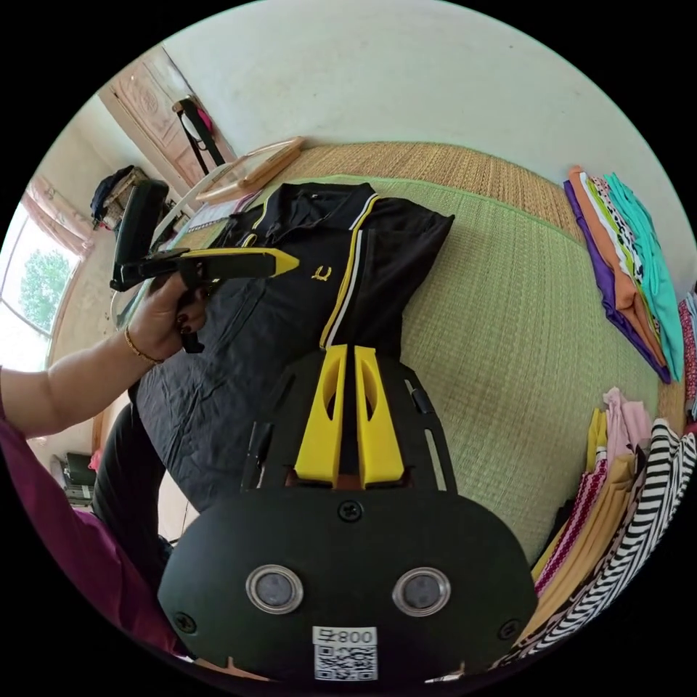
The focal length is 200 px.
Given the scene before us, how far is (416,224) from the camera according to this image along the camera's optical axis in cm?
26.5

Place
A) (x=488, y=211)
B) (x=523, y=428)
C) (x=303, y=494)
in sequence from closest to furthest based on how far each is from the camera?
(x=303, y=494), (x=523, y=428), (x=488, y=211)

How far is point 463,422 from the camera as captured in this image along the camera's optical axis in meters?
0.184

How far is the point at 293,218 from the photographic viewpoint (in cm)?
35.1

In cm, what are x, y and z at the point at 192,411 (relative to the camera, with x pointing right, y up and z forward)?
(-25.6, -9.5, 26.2)

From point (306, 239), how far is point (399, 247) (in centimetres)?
16.9

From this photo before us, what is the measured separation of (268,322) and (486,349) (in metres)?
0.289

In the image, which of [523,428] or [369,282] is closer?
[523,428]

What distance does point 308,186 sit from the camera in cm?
36.3

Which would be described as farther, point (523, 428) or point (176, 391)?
point (176, 391)

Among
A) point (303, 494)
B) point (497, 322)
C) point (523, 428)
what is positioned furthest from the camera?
point (497, 322)

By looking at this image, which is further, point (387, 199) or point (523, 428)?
point (387, 199)

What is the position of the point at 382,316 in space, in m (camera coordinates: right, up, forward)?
(0.039, 0.043, 0.237)

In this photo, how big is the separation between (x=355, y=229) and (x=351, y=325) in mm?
174

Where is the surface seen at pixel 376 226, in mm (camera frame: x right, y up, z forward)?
(41, 199, 285)

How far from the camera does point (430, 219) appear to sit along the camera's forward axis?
260mm

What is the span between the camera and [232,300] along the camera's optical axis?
1.046ft

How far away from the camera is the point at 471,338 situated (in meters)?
0.209

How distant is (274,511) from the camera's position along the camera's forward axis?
42 millimetres

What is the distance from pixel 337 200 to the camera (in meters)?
0.333

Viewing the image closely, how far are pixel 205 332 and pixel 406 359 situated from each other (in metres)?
0.341

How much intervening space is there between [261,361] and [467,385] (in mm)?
259

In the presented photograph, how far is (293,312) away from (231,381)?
0.137m
